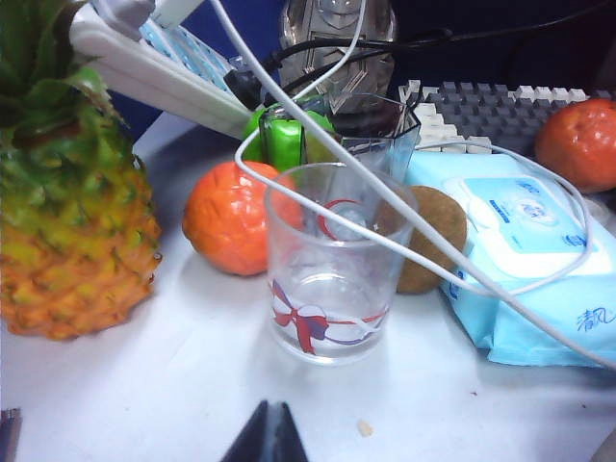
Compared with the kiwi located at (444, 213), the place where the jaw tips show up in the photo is lower.
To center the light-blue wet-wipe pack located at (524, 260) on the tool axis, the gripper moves 5 inches right and 3 inches down.
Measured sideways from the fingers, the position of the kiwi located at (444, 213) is 3 inches right.
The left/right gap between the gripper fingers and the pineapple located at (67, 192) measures 4 inches left.
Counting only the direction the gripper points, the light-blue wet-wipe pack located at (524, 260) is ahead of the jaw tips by 7 inches.
